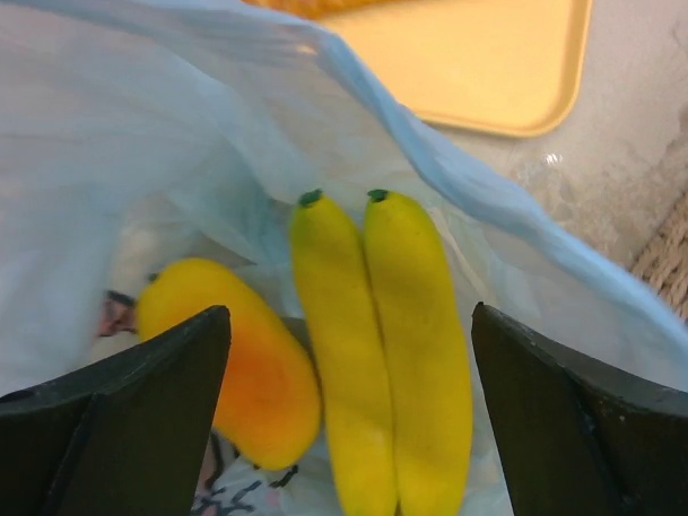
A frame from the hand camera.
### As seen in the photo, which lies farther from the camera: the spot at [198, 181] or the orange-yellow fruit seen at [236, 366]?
the spot at [198, 181]

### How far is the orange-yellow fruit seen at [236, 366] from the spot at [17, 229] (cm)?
13.8 centimetres

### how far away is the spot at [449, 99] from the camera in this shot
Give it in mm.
254 millimetres

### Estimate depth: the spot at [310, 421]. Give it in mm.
214 millimetres

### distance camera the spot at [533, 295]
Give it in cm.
26.6 centimetres

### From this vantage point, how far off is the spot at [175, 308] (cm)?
19.2 centimetres

